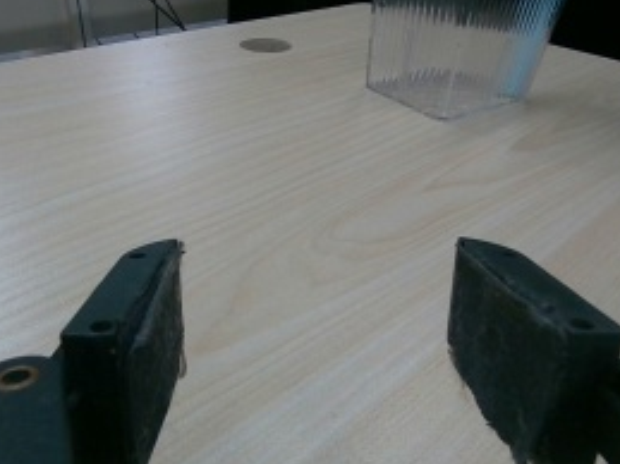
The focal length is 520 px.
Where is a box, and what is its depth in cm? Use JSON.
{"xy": [465, 25], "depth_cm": 30.7}
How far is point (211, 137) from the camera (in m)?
0.309
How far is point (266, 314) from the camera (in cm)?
18.9
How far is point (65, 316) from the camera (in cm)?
18.1
